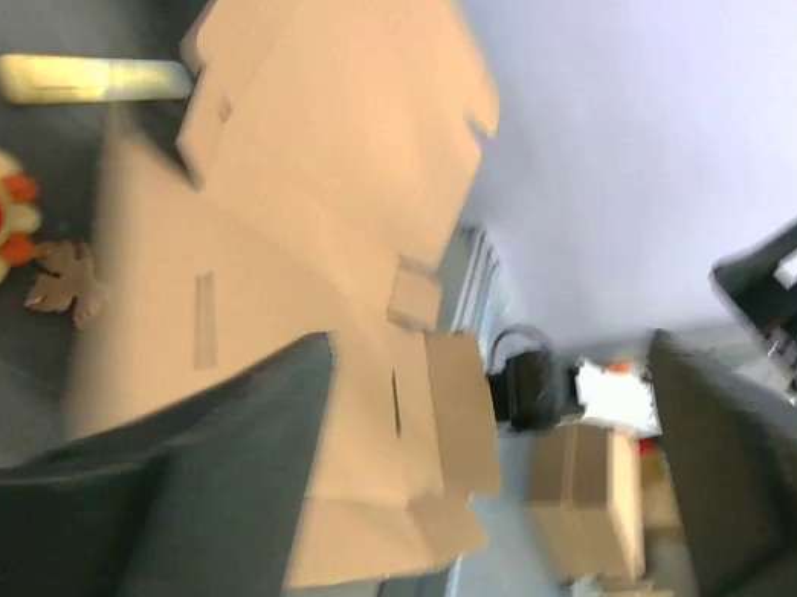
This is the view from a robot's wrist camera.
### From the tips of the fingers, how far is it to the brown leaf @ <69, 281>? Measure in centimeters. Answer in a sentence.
From the end effector fingertips to the brown leaf @ <69, 281> it is 25.2 cm.

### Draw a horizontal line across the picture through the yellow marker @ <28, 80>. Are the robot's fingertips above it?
No.

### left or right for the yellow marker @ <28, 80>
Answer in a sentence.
For alignment with the yellow marker, the direction of travel is left.

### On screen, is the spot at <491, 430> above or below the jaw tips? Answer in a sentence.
In the image, the spot at <491, 430> is below the jaw tips.

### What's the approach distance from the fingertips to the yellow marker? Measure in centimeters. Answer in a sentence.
The forward offset of the yellow marker from the gripper's fingertips along the gripper's axis is 17.2 cm.

